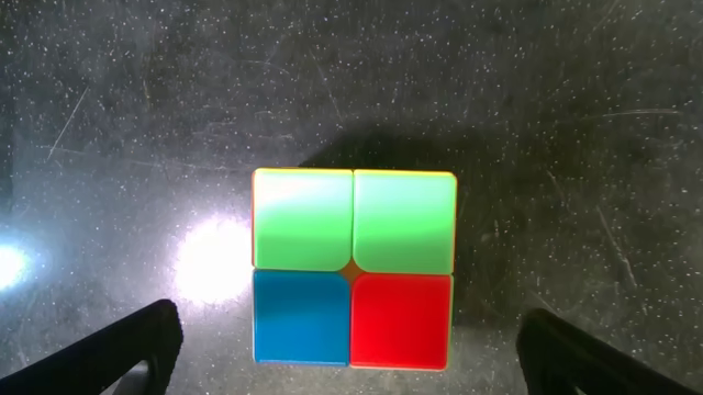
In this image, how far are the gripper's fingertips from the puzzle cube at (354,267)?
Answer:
0.017m.
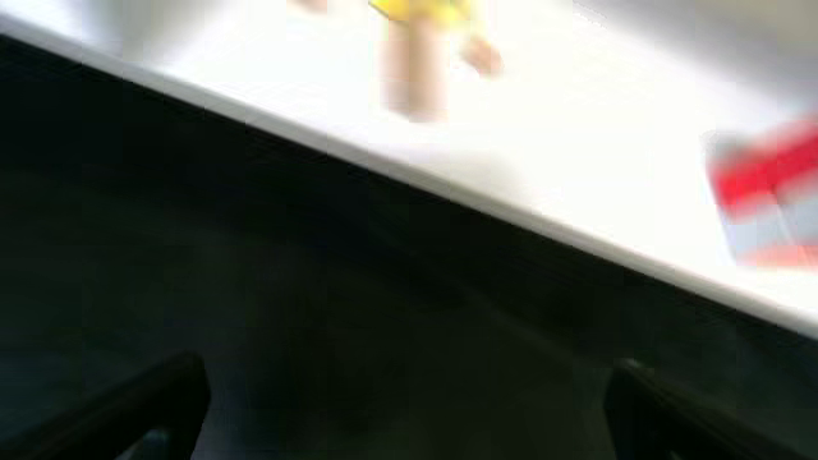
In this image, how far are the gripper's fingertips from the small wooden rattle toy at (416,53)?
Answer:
0.138m.
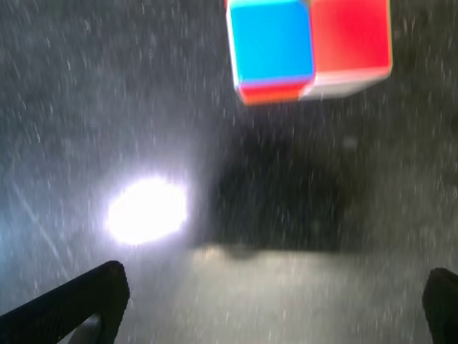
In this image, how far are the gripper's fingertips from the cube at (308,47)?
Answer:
0.071m.
